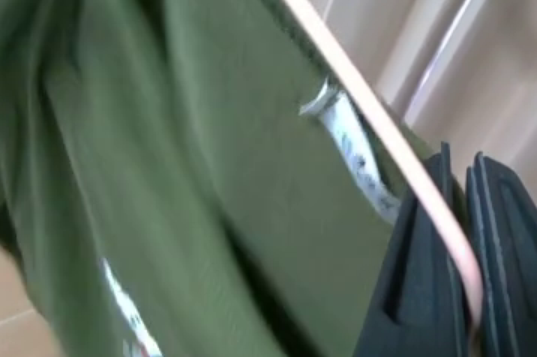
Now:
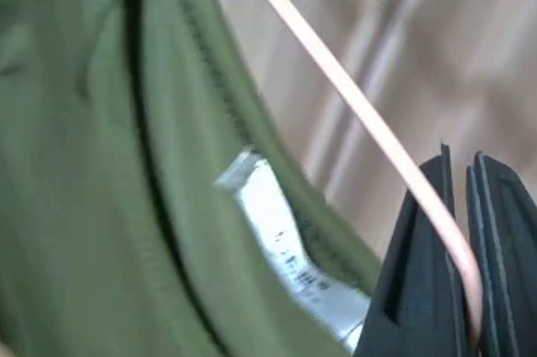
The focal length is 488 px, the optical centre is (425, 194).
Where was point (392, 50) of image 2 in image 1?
[473, 7]
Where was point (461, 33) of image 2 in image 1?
out of view
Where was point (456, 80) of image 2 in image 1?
out of view
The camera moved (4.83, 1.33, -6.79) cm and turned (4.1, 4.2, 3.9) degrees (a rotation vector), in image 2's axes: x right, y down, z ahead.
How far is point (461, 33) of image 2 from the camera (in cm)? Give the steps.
Same point in image 1: out of view, so can't triangulate
Depth ≈ 64.2 cm
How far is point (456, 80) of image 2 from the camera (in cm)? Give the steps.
Same point in image 1: out of view, so can't triangulate
Depth ≈ 68.5 cm
